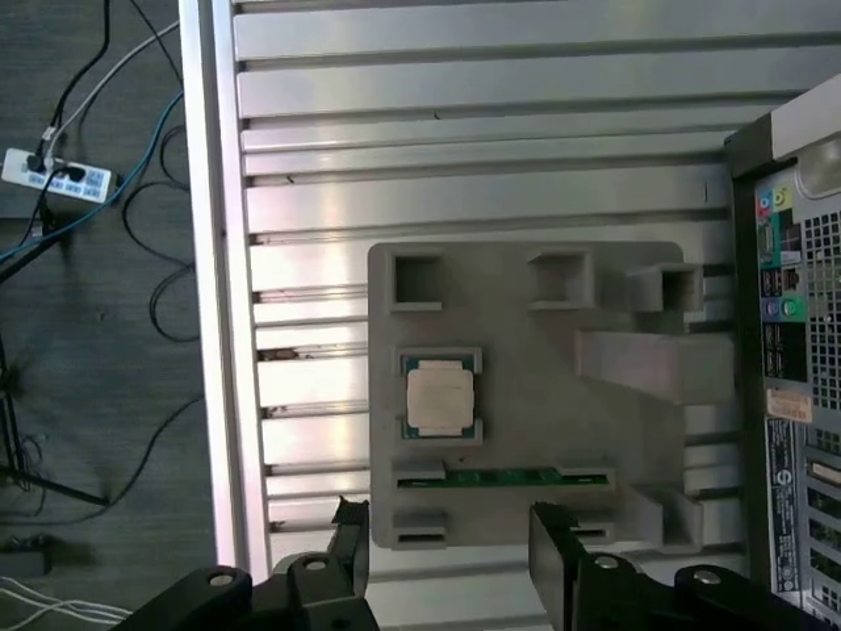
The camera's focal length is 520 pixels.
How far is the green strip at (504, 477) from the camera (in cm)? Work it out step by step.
True span: about 13.6 cm
Endpoints: (398, 480), (606, 476)
Apparent span = sqrt((606 - 398)^2 + (480 - 476)^2) = 208 px
Distance = focal length * true span / apparent span = 520 * 13.6 / 208 = 34.0 cm
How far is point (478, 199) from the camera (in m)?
0.359
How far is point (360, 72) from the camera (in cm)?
35.7
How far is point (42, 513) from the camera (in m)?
1.176
